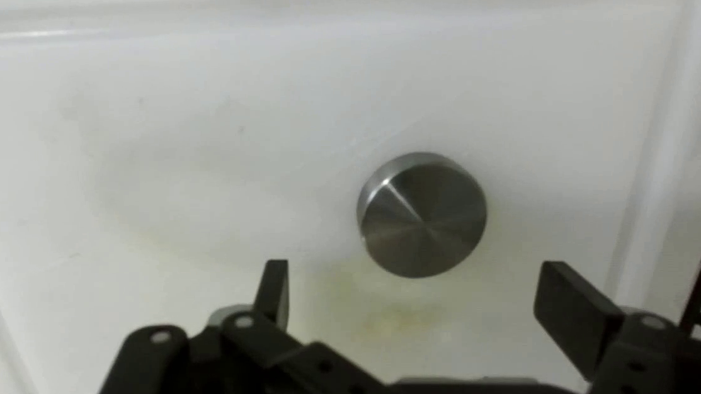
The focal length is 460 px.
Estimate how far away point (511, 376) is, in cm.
21.7
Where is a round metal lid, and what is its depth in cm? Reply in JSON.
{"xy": [422, 213], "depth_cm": 16.5}
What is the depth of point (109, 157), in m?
0.155
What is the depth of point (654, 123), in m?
0.163
